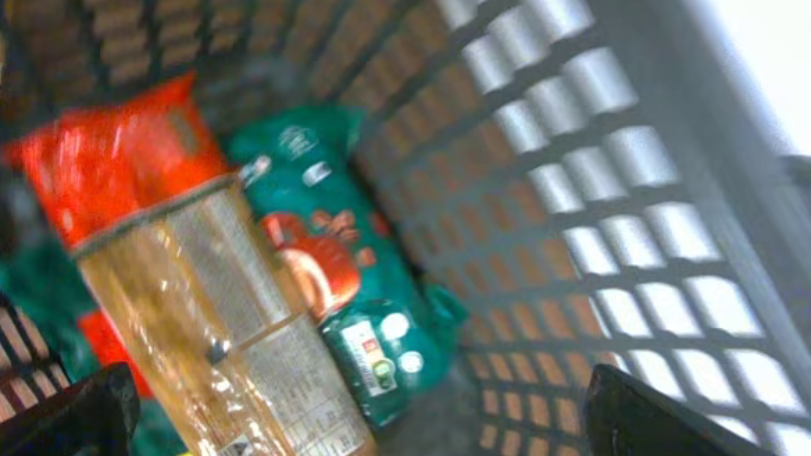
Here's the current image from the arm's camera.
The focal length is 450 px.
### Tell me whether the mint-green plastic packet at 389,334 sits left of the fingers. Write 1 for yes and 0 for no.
0

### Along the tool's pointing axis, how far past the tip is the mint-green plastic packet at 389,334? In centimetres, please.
14.4 cm

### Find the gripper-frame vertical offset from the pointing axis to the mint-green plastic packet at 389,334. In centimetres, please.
down: 10.1 cm

